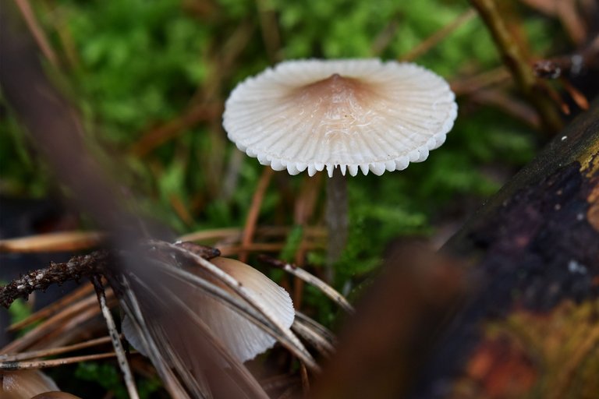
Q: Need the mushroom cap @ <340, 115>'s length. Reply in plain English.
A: Best guess, 0.9 inches.
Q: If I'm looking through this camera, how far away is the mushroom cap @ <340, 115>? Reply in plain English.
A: I'd say 3.2 inches.
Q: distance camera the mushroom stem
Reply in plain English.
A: Its depth is about 3.6 inches.
